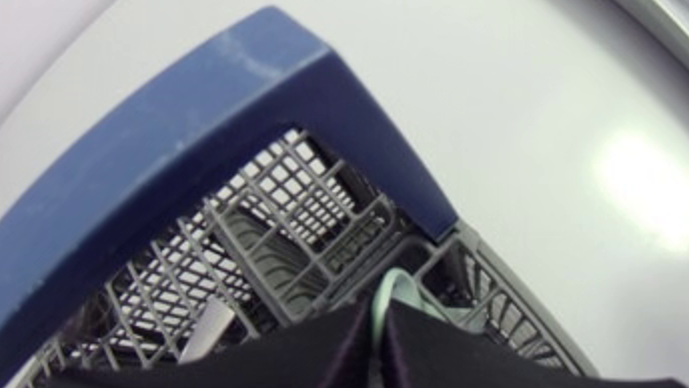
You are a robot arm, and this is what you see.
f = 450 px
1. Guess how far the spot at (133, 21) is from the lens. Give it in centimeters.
43.9 centimeters
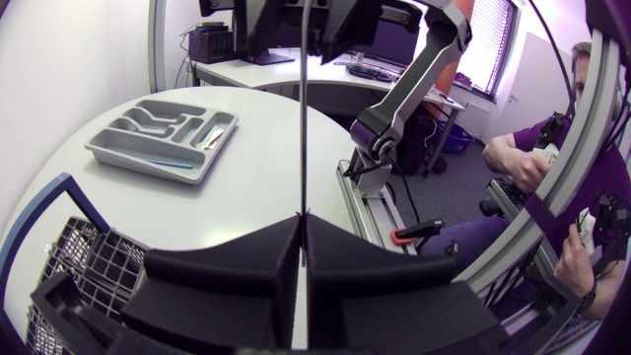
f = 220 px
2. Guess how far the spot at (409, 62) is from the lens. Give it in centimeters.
167.7 centimeters
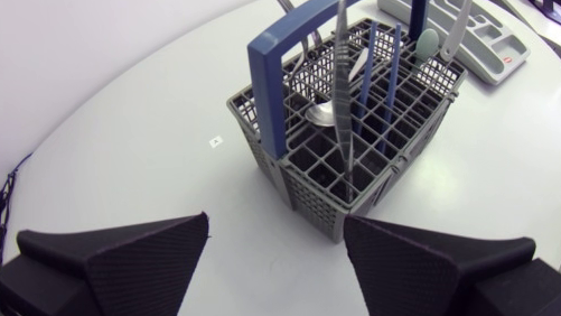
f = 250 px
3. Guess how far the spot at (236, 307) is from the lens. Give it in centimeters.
23.8 centimeters
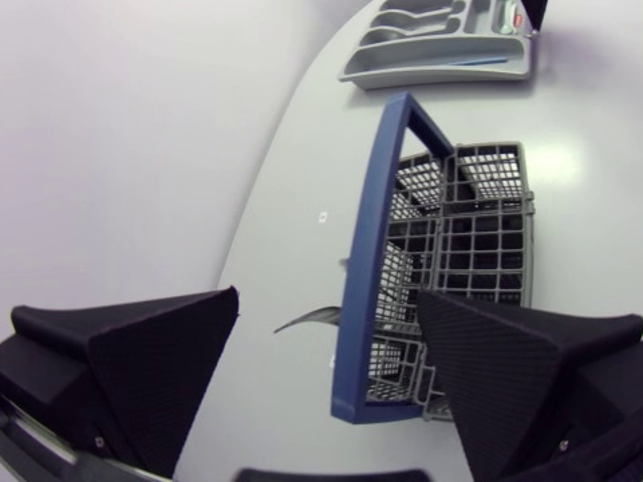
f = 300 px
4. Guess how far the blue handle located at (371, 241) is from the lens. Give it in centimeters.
15.2 centimeters
